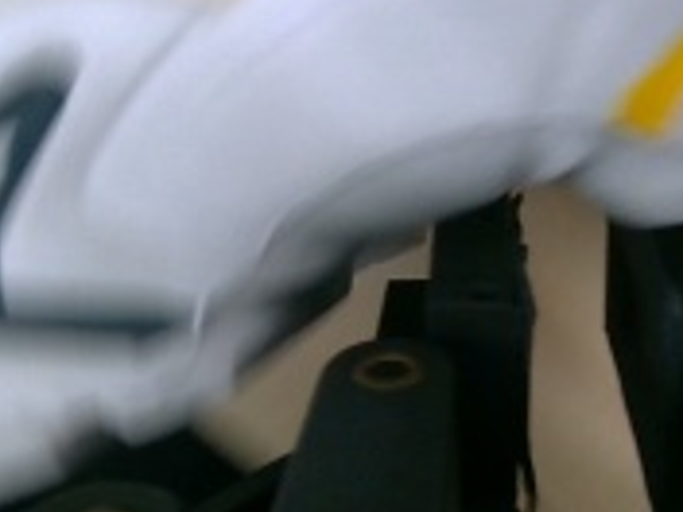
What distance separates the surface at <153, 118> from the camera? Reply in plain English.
From where the picture was taken, the surface at <153, 118> is about 9.0 centimeters away.
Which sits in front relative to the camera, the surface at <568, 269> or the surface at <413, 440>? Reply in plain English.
Looking at the surface at <568, 269> and the surface at <413, 440>, the camera sits closer to the surface at <413, 440>.
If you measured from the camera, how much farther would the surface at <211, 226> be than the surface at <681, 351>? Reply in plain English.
The offset in depth of the surface at <211, 226> relative to the surface at <681, 351> is 2.0 centimeters.
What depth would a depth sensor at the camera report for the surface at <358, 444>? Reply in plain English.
Looking through the camera, the surface at <358, 444> is about 6.5 centimeters away.
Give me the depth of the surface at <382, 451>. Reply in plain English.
The distance from the camera to the surface at <382, 451> comes out to 6.4 centimeters.
